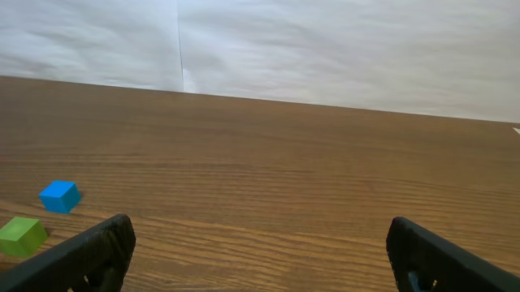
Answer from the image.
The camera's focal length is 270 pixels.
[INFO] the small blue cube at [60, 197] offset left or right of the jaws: 228 mm left
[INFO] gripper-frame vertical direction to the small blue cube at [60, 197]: down
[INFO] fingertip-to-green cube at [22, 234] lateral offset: 230 mm left
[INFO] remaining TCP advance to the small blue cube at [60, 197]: 160 mm
